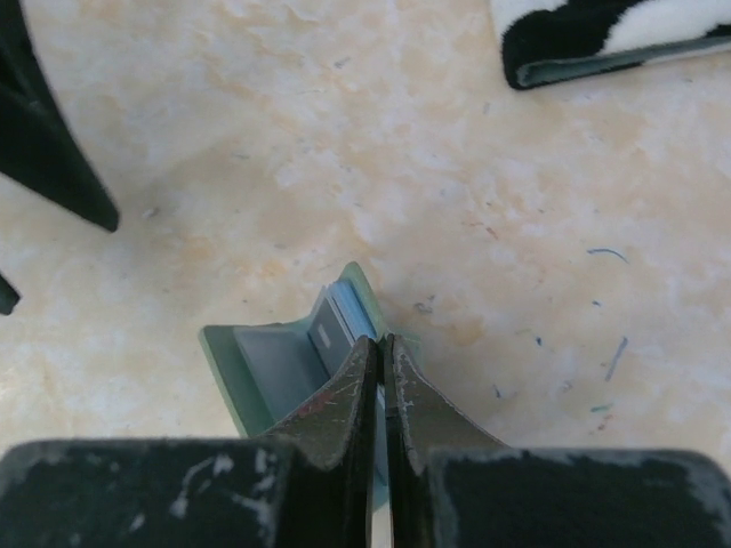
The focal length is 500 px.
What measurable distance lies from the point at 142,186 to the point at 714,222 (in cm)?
32.2

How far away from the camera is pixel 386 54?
0.960 ft

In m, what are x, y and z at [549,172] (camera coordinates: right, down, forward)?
(0.101, -0.055, 0.263)

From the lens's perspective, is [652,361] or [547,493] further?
[652,361]

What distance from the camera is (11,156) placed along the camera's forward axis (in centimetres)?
23.2

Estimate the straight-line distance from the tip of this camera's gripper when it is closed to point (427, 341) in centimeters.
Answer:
11.5

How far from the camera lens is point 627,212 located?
25.2 cm

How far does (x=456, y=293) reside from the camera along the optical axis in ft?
0.856

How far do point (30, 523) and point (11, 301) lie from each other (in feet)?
0.664

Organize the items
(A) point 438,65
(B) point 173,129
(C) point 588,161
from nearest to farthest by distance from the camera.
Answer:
(C) point 588,161
(A) point 438,65
(B) point 173,129

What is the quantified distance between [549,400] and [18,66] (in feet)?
0.919

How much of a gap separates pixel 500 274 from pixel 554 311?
0.109 ft

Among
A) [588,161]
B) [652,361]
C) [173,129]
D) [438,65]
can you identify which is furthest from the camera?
[173,129]

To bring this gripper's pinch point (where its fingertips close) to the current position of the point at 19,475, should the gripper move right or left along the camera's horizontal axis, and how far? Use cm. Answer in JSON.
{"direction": "left", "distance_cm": 2.8}

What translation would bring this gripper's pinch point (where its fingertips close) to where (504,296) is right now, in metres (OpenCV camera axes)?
(0.068, -0.010, 0.107)

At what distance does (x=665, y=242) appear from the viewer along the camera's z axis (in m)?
0.246

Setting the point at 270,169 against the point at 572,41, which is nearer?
the point at 572,41

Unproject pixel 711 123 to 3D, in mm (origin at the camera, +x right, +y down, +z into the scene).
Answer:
(186, -81, 253)

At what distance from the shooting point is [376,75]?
292 millimetres

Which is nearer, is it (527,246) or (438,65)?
(527,246)

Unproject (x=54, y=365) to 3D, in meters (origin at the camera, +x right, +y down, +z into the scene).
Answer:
(-0.179, 0.053, 0.295)

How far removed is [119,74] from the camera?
32.3 cm

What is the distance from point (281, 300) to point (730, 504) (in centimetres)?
25.7

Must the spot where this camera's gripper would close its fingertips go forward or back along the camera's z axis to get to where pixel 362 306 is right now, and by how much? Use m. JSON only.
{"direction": "forward", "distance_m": 0.058}

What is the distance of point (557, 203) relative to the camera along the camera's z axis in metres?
0.260

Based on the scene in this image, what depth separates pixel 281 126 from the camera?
0.296m

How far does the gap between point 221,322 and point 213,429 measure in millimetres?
58
